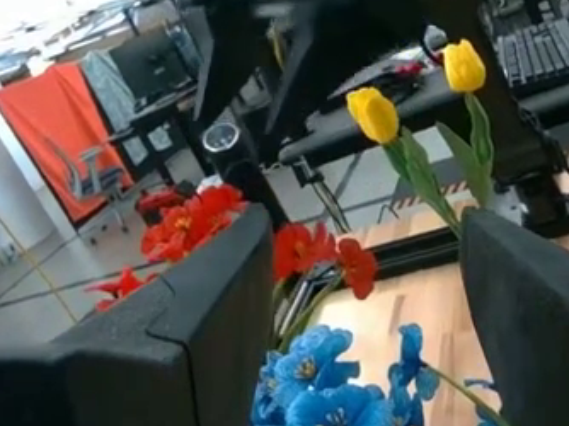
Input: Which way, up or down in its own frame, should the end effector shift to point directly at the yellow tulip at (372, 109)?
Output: Down.
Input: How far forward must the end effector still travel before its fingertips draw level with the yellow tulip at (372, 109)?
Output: Approx. 41.2 cm.
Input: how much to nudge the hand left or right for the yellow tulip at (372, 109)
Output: 4.0 cm right.
